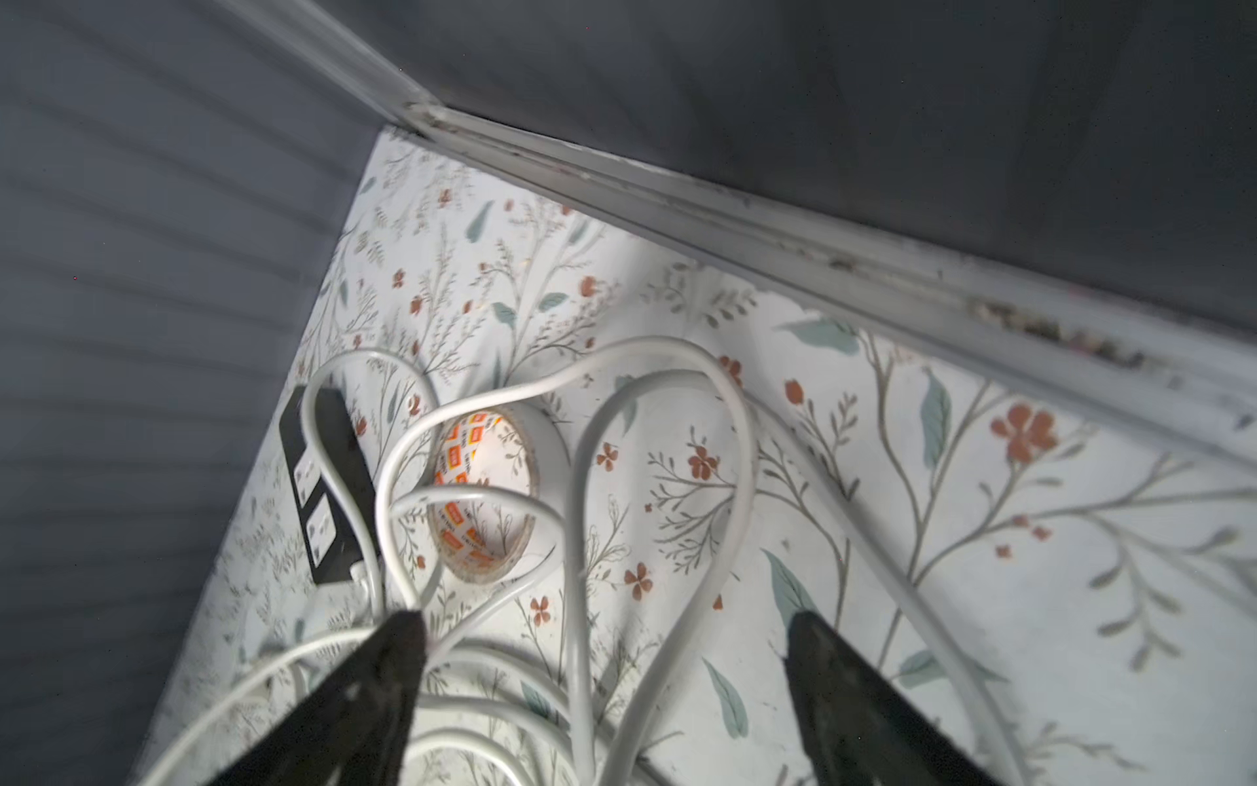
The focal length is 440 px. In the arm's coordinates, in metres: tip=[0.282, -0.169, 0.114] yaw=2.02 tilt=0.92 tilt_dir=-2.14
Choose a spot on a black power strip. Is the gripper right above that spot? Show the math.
Black power strip: pixel (306, 490)
Spot straight below the gripper: (751, 587)
Error right in the picture ~ -0.324 m
Error up in the picture ~ 0.041 m
Picture right, in the arm's axes = (cos(yaw), sin(yaw)) = (cos(2.02), sin(2.02)) = (-0.434, 0.901)
Picture up, in the arm's axes = (-sin(yaw), cos(yaw)) = (-0.901, -0.434)
Move = error right * picture right + error up * picture up = -0.324 * (-0.434, 0.901) + 0.041 * (-0.901, -0.434) = (0.104, -0.310) m
New position = tip + move = (0.282, -0.169) + (0.104, -0.310) = (0.386, -0.479) m
Length of the move = sqrt(0.104**2 + (-0.310)**2) = 0.327 m
Lined up (within 0.02 m)? 0.327 >= 0.02, so no
